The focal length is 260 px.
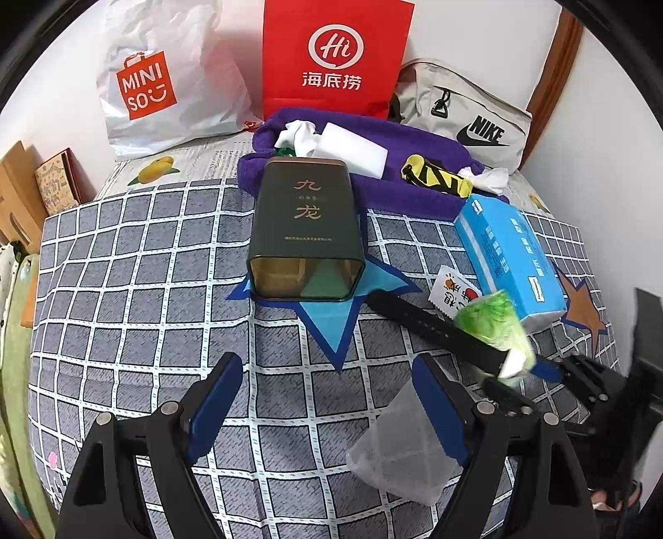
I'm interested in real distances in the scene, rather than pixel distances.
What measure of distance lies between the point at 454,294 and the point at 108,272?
1.176 feet

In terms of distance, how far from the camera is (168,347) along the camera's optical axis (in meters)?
0.17

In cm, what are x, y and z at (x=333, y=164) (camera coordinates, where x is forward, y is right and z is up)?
(21.7, 0.6, 11.5)

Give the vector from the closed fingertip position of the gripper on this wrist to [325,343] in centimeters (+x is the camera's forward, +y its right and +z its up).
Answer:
(6.4, -0.1, -0.8)

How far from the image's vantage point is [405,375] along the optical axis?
7.31 inches

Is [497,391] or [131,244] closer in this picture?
[497,391]

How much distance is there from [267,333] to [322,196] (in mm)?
115

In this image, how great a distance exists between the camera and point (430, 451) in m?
0.16

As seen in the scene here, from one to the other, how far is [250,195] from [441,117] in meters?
0.38

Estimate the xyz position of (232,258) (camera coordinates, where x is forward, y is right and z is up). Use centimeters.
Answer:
(22.0, -8.6, 2.7)

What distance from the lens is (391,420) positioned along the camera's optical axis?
0.17 meters

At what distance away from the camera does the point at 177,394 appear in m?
0.15

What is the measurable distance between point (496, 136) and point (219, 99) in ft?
1.68

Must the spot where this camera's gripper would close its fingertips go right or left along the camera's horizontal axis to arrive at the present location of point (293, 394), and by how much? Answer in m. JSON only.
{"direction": "left", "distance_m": 0.024}

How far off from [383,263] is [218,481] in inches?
9.25

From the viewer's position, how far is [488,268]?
231 mm

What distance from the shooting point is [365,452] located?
0.15m

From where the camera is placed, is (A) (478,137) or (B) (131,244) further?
(A) (478,137)

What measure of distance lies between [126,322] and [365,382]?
21.2 centimetres

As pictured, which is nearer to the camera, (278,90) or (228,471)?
(228,471)

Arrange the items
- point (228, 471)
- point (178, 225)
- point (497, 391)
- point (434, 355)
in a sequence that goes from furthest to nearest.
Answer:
point (178, 225), point (434, 355), point (497, 391), point (228, 471)

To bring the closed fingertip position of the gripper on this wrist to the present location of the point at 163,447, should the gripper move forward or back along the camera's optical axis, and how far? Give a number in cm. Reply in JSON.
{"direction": "back", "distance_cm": 8.0}

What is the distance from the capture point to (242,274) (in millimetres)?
214

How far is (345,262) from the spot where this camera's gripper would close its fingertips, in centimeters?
6.4

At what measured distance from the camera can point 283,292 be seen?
7.87 inches

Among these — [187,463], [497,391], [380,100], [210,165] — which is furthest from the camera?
[380,100]

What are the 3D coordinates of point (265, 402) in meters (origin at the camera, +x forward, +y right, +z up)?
(0.161, -0.043, -0.079)
